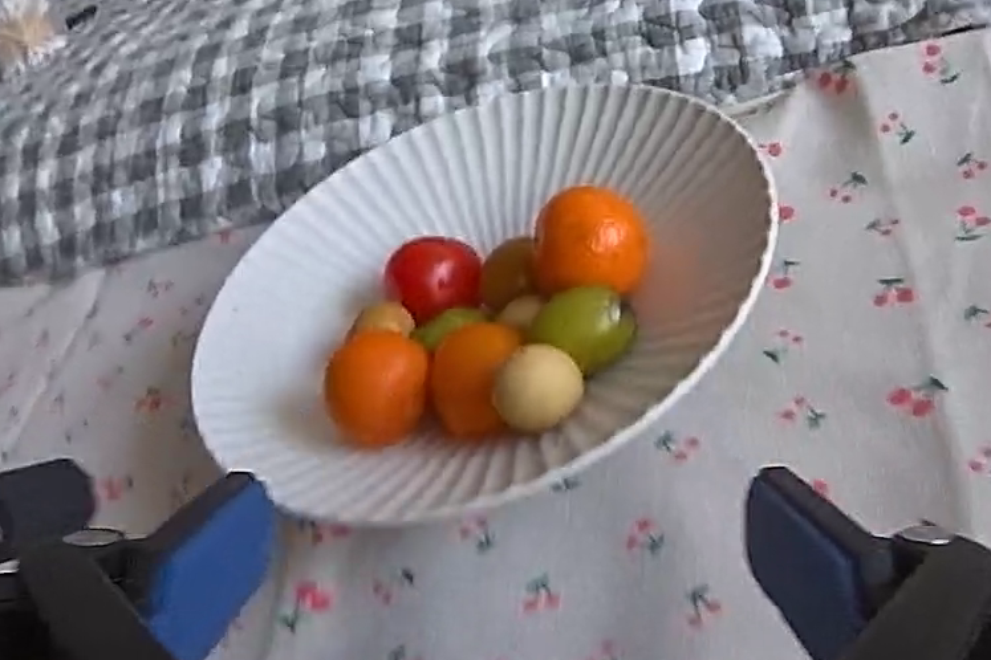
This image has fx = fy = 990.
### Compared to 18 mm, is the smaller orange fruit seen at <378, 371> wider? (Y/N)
Y.

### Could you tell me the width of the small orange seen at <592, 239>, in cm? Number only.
3.7

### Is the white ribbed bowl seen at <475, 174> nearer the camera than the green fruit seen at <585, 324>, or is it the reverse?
green fruit

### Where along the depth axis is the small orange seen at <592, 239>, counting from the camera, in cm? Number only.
32.1

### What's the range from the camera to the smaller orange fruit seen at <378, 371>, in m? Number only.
0.305

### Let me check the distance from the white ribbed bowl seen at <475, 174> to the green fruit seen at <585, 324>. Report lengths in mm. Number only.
130

